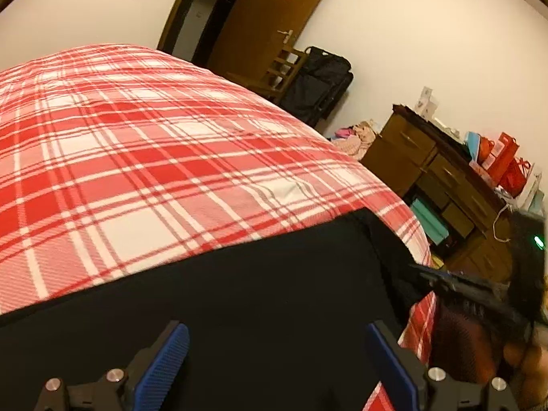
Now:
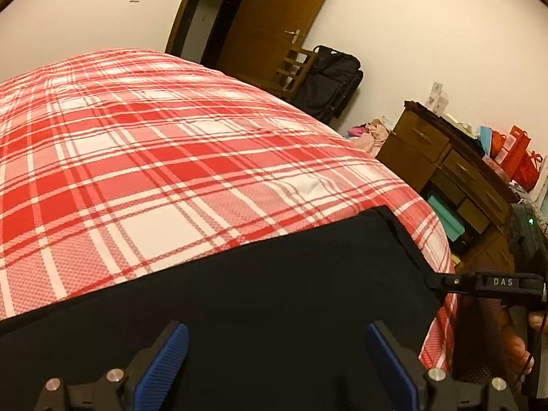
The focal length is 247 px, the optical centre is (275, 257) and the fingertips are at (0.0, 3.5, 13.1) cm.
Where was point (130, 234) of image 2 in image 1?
[108, 237]
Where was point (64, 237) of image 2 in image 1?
[46, 238]
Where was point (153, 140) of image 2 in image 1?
[136, 141]
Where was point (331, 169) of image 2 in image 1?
[311, 173]
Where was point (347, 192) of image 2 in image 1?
[325, 196]
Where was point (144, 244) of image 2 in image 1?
[121, 246]
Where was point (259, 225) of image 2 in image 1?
[233, 228]
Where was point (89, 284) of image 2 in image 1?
[69, 285]
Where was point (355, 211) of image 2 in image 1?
[331, 215]
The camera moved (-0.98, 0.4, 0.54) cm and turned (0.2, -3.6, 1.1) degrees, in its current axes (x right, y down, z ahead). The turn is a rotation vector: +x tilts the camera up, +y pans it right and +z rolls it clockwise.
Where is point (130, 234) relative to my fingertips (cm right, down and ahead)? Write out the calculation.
In image 1: (108, 237)
Lens distortion: too large to triangulate
Depth ≈ 15.0 cm
Right of the camera ≈ -10.1 cm
Down from the camera ≈ -1.6 cm
From the fingertips = (right, down, depth) − fingertips = (-10.1, -1.6, 15.0) − (0.0, 3.5, 13.1) = (-10.1, -5.1, 1.9) cm
Would closing now pinch that exact spot? no
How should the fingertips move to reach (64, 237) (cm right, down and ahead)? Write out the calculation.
In image 1: (46, 238)
Lens distortion: too large to triangulate
Depth ≈ 12.4 cm
Right of the camera ≈ -14.7 cm
Down from the camera ≈ -1.4 cm
From the fingertips = (right, down, depth) − fingertips = (-14.7, -1.4, 12.4) − (0.0, 3.5, 13.1) = (-14.7, -4.9, -0.7) cm
Would closing now pinch that exact spot? no
